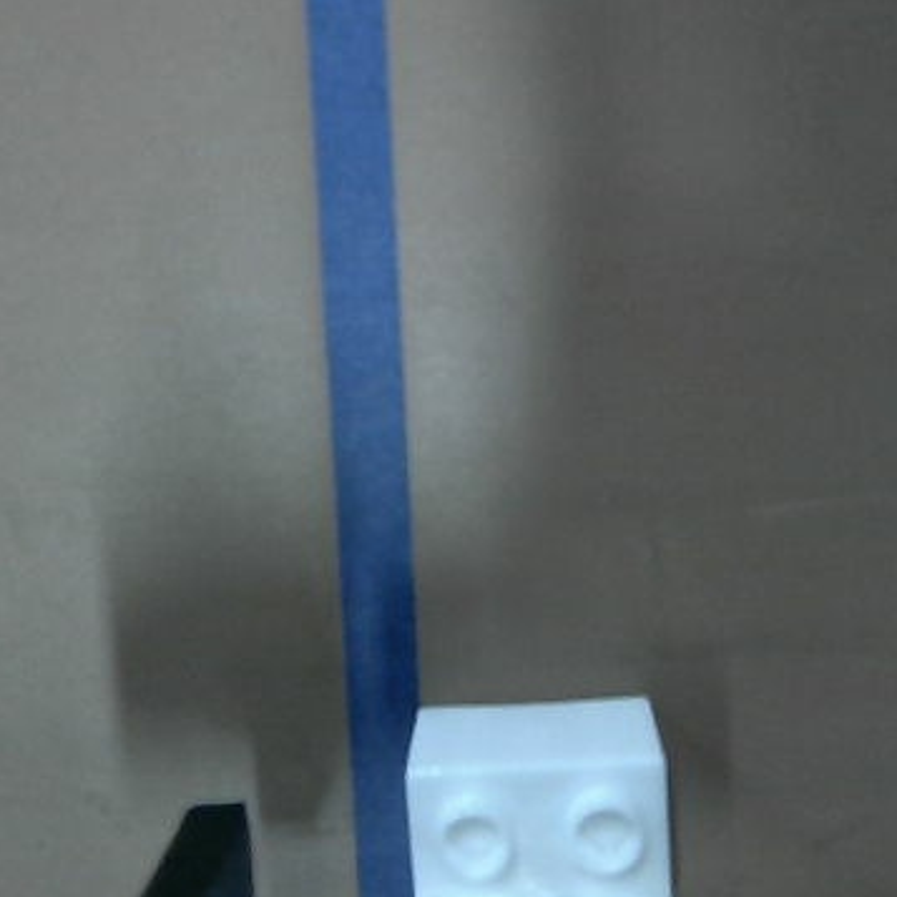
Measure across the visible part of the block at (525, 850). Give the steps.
True size ≈ 3.3 cm
Endpoints: (412, 854), (668, 845)
Size in pixels = sqrt((668 - 412)^2 + (854 - 845)^2) = 256 px
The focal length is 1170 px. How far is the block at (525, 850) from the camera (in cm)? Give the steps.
Depth = focal length * true size / size in pixels = 1170 * 3.3 / 256 = 15.1 cm
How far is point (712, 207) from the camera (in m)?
0.156
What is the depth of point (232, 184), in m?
0.156
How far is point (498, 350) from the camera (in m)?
0.159
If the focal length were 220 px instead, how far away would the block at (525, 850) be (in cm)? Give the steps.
Depth = focal length * true size / size in pixels = 220 * 3.3 / 256 = 2.8 cm
